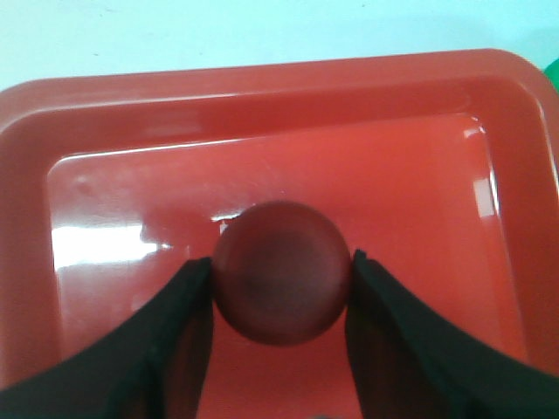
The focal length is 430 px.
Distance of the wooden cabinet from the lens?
Not in view.
The red cap is it farther from camera than pixel (54,239)?
No.
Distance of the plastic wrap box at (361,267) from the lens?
Not in this picture.
camera to pixel (260,365) distance pls
Approximately 19.7 centimetres.
Work out how far pixel (449,216) is from the camera's viewpoint.
Approximately 22.6 centimetres.
